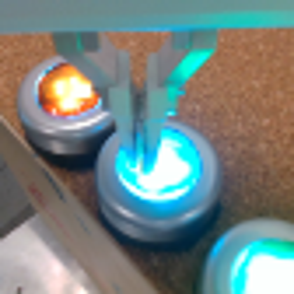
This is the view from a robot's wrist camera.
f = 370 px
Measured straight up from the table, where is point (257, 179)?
0.0 cm

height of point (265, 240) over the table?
3.8 cm

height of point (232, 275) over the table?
3.8 cm

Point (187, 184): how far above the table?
4.1 cm

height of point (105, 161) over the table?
3.8 cm

